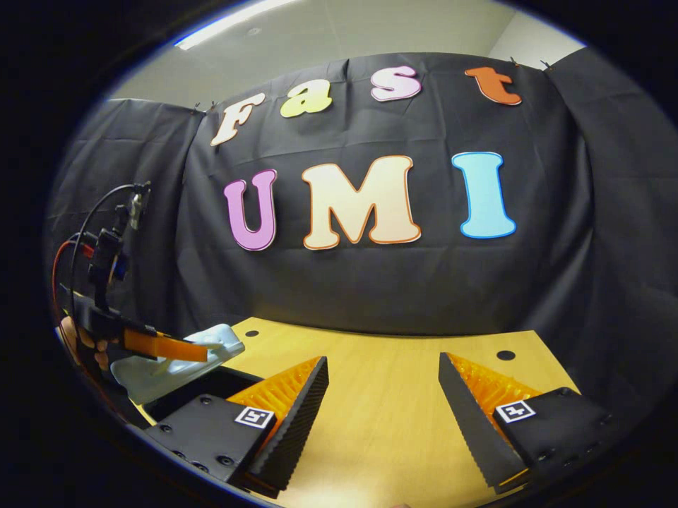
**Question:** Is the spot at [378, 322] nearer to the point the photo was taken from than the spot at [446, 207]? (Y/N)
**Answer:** N.

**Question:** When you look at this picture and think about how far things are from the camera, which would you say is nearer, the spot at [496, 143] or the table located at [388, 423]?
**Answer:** table located at [388, 423]

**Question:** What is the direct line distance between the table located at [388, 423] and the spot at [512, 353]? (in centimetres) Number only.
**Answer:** 41.7

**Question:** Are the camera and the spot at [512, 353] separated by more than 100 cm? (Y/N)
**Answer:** N.

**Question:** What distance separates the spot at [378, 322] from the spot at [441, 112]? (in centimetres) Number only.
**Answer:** 84.5

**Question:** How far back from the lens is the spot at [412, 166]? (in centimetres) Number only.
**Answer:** 62.2

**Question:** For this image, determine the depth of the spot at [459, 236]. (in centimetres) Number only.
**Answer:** 59.1

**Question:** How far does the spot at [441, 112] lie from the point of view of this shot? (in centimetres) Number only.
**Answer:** 57.1

